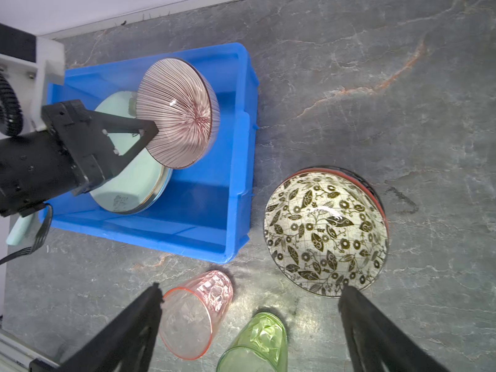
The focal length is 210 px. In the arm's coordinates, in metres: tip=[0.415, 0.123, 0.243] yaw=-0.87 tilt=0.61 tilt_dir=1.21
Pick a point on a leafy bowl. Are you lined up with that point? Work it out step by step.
Leafy bowl: at (326, 232)
Spot straight below the gripper: (293, 231)
Error right in the image: about 0.038 m
Error up in the image: about 0.000 m
Image right, in the arm's axes = (cos(yaw), sin(yaw)) = (cos(-0.87), sin(-0.87)) = (0.645, -0.764)
Image up, in the arm's axes = (-sin(yaw), cos(yaw)) = (0.764, 0.645)
Move = error right * image right + error up * image up = 0.038 * (0.645, -0.764) + 0.000 * (0.764, 0.645) = (0.025, -0.029) m
New position = tip + move = (0.415, 0.123) + (0.025, -0.029) = (0.440, 0.094) m
Length of the move = sqrt(0.025^2 + (-0.029)^2) = 0.038 m
Lined up (within 0.02 m)? 0.038 >= 0.02, so no
